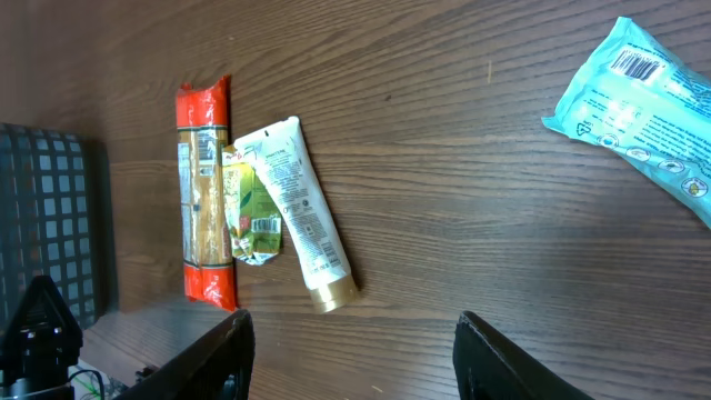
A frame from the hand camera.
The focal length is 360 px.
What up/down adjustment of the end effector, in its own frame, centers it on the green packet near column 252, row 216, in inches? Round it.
5 in down
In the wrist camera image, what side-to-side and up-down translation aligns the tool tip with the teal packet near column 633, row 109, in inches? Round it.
7 in to the right; 1 in up
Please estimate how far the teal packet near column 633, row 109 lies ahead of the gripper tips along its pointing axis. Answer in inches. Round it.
around 6 in
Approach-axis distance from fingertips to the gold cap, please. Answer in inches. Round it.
around 8 in
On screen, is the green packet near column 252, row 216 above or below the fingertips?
above
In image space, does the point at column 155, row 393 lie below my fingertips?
yes
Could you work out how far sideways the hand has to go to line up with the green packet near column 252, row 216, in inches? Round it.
5 in to the left
